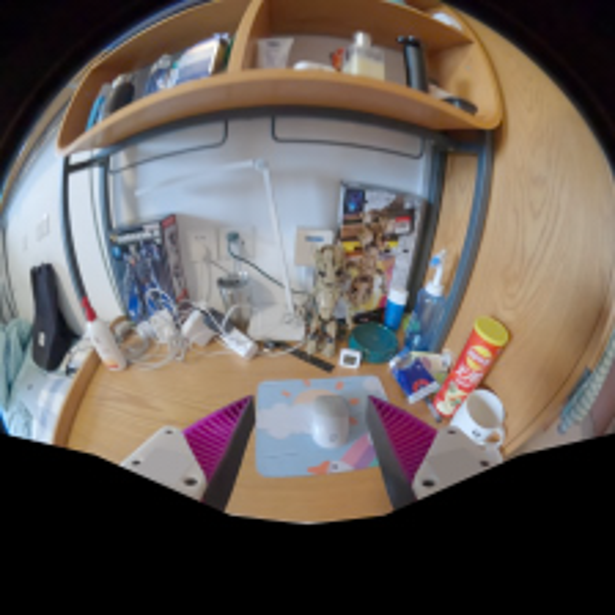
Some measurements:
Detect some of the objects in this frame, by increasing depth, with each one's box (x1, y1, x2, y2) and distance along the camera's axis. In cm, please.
1. red chip canister: [434, 316, 508, 417], 28.6 cm
2. white mug: [450, 390, 505, 448], 31.0 cm
3. blue mouse pad: [255, 376, 387, 478], 35.3 cm
4. white computer mouse: [310, 395, 349, 448], 37.7 cm
5. blue snack package: [393, 360, 439, 404], 45.6 cm
6. blue spray bottle: [404, 250, 445, 351], 48.9 cm
7. small white digital clock: [338, 349, 362, 368], 51.6 cm
8. white power strip: [222, 329, 258, 360], 52.8 cm
9. green round container: [349, 324, 398, 362], 56.9 cm
10. white desk lamp: [135, 159, 305, 340], 61.3 cm

